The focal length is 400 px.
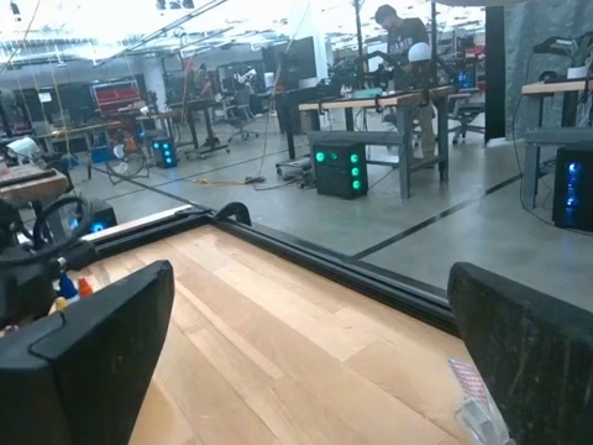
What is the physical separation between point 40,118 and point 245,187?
2258mm

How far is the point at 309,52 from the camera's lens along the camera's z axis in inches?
182.28

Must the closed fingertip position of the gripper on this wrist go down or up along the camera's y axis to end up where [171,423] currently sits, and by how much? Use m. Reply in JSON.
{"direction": "down", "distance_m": 0.143}

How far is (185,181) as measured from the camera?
164.10 inches

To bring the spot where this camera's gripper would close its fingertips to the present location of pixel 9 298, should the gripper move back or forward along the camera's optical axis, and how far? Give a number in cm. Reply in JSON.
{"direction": "forward", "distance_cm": 15.0}

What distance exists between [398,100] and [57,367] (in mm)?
2796

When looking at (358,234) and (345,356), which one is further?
(358,234)

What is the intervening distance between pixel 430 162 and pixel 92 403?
3.707 m

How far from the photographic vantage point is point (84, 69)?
4.143 meters

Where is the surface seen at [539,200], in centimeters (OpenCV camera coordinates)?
(165.0, -14.7, 283.2)

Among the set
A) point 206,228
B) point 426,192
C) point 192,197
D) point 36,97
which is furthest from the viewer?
point 36,97

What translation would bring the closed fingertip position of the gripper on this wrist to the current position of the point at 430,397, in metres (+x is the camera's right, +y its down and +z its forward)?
(0.099, 0.114, 0.202)

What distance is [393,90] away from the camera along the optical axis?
9.655 feet

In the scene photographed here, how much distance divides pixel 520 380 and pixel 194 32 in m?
5.168

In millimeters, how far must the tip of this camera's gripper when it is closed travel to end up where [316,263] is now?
430

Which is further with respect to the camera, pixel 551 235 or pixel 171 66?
pixel 171 66

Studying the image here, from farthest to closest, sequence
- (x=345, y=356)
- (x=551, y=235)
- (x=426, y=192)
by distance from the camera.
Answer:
1. (x=426, y=192)
2. (x=551, y=235)
3. (x=345, y=356)

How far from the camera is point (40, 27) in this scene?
3809mm

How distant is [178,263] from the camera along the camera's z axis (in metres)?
0.636

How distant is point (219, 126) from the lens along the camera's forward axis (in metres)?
4.928

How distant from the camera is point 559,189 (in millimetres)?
2513

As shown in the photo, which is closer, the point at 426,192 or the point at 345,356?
the point at 345,356

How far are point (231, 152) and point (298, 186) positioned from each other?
4.362 ft

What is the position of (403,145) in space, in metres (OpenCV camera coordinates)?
(0.820, -0.597, 3.161)

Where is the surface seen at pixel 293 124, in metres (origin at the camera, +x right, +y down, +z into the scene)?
(-0.038, -0.984, 4.035)

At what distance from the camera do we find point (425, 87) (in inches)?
117.91

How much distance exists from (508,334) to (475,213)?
290.7 cm
